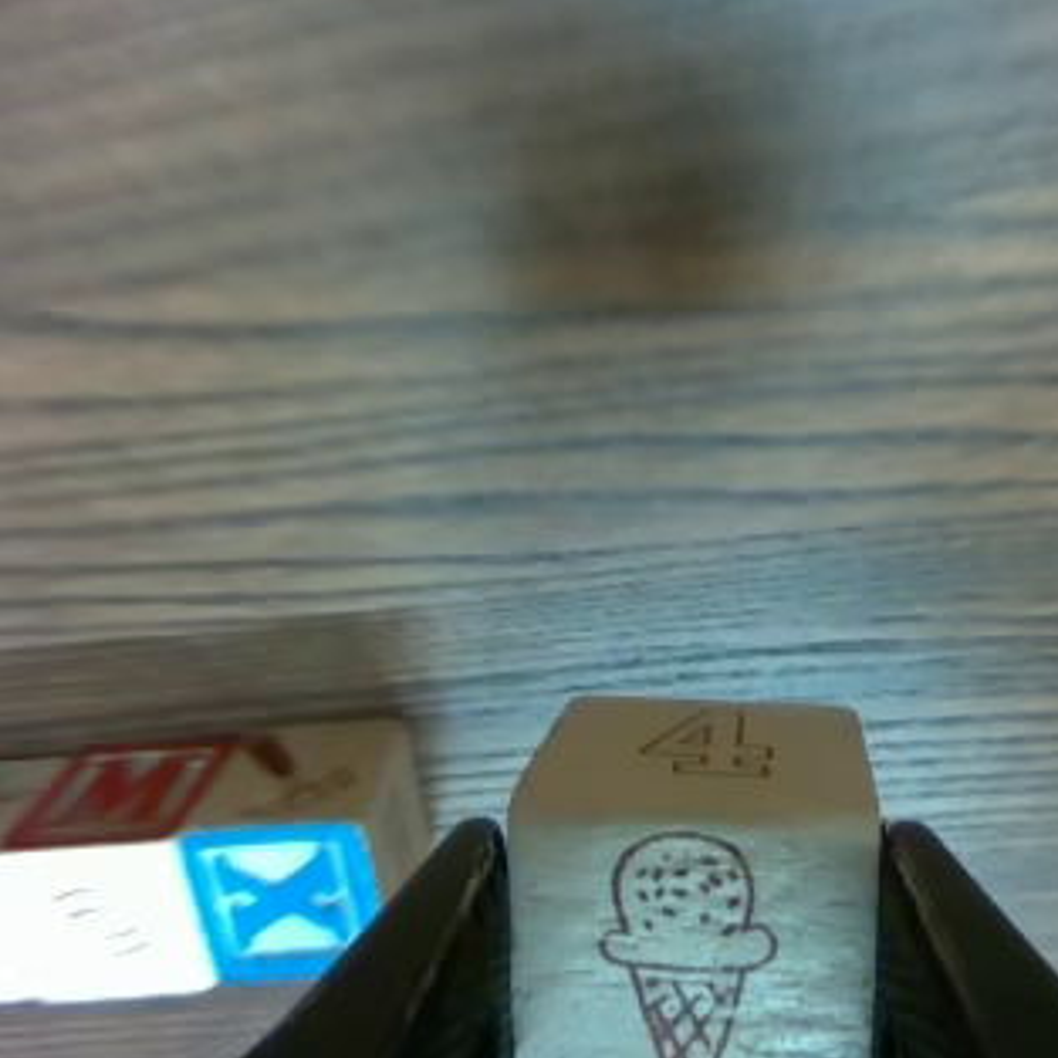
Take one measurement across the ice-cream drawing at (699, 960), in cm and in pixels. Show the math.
Physical size ≈ 1.7 cm
Endpoints: (643, 843), (732, 1026)
Size in the image = √((732 - 643)² + (1026 - 843)²) = 203 px
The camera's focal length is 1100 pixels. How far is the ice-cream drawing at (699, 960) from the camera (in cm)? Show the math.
Distance = focal length · physical size / size in the image = 1100 · 1.7 / 203 = 9.2 cm
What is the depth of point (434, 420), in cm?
17.8
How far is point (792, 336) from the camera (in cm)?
17.4
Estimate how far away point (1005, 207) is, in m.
0.168
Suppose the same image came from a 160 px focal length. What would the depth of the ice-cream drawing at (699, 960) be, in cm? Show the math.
Distance = focal length · physical size / size in the image = 160 · 1.7 / 203 = 1.3 cm
